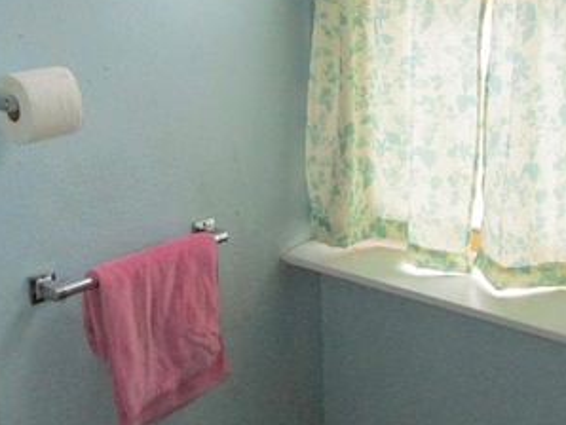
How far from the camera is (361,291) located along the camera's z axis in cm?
234

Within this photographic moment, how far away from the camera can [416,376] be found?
230 centimetres

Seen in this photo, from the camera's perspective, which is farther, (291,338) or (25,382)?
(291,338)

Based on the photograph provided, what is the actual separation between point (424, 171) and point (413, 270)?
25 centimetres

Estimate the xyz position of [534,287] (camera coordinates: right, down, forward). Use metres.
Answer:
(0.56, 0.17, 2.00)

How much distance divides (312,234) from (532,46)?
0.78 metres

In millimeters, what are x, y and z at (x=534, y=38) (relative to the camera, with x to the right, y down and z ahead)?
(512, -354, 1825)

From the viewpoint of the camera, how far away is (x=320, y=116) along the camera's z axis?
219 centimetres

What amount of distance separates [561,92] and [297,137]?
0.68 metres

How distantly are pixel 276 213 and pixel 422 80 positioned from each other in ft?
1.61

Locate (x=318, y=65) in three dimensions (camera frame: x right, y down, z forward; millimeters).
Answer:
(85, -353, 2159)

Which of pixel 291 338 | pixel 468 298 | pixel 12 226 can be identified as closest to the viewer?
pixel 12 226

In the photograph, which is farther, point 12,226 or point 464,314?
point 464,314

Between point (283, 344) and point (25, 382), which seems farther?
point (283, 344)

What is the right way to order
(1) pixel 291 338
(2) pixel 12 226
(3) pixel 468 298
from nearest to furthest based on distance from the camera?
(2) pixel 12 226 → (3) pixel 468 298 → (1) pixel 291 338

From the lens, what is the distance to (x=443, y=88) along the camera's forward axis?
6.67 ft

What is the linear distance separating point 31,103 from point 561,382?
4.26 ft

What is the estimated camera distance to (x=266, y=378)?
2331mm

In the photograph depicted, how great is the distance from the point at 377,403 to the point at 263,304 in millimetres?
433

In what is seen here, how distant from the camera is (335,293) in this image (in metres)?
2.40

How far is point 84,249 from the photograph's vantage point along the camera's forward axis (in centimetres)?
182

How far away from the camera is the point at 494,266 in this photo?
6.61 ft

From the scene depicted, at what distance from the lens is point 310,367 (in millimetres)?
2466
